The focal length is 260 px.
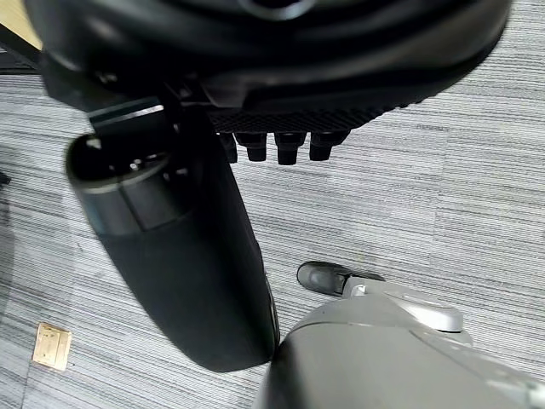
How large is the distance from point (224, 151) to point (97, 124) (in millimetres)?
28

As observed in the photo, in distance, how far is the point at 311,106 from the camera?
66mm

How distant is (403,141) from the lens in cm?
60.6

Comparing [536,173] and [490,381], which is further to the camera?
[536,173]

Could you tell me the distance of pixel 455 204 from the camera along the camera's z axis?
0.572 metres

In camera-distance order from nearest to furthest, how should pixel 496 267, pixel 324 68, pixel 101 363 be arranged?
pixel 324 68 → pixel 496 267 → pixel 101 363

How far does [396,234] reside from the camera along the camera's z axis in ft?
1.926

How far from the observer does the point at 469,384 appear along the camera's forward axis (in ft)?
0.312

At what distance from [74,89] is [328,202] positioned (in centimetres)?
59.6

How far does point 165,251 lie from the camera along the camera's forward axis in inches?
2.29

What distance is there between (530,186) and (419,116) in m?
0.275

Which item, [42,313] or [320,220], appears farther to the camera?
[42,313]

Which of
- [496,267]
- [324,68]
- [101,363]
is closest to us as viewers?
[324,68]

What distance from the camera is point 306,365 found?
0.101m

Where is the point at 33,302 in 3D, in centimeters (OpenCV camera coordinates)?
(-69.7, 26.1, 74.8)

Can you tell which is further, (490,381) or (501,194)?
(501,194)

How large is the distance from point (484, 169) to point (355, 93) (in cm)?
68.0

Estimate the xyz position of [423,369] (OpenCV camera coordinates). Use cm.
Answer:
(6.1, 6.2, 10.3)

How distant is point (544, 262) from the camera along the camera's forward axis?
0.529 m

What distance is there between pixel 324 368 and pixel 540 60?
0.852 metres

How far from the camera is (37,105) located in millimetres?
841

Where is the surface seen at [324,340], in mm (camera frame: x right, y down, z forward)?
(24, 58, 118)

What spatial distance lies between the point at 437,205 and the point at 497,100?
275 millimetres
